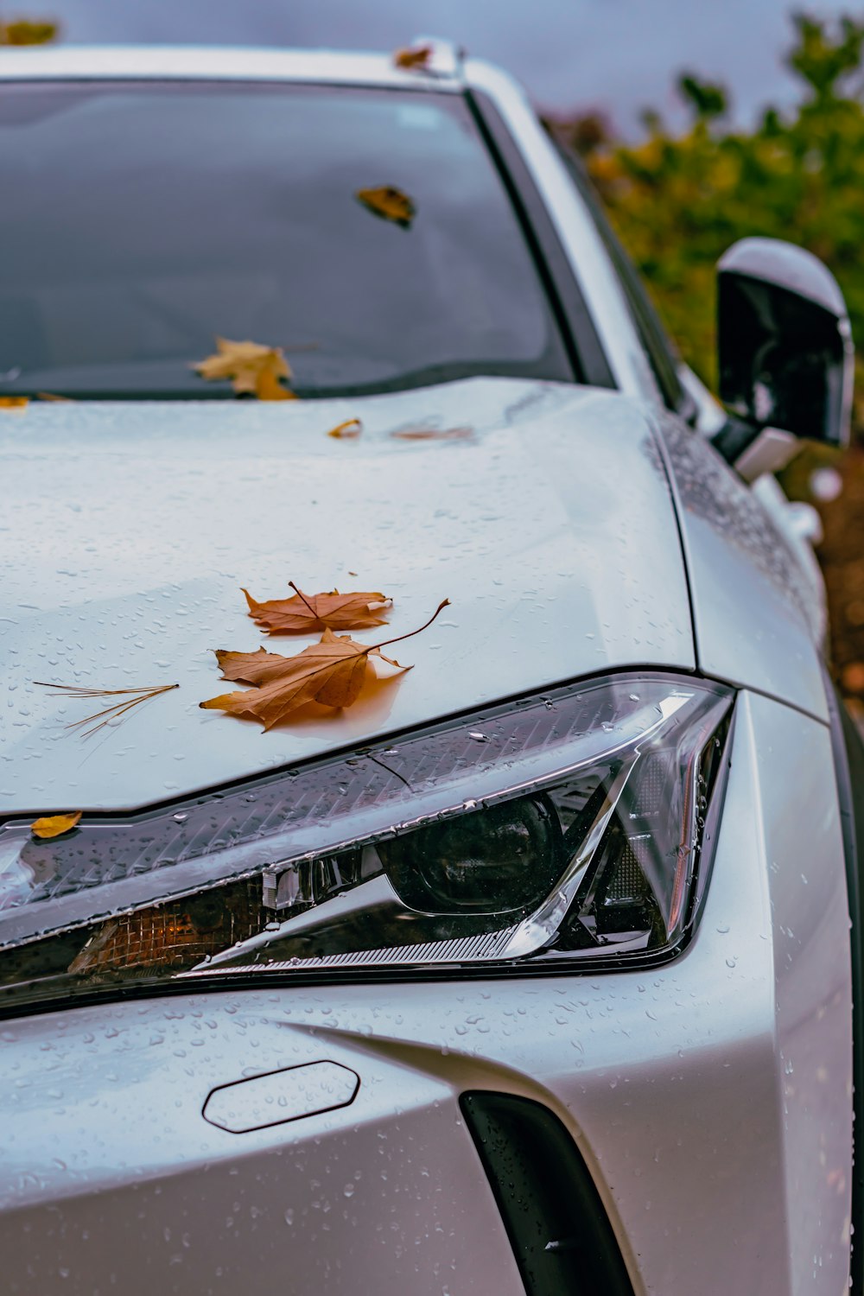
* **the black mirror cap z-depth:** 159.6 cm
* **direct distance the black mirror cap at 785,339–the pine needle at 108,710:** 80.8 cm
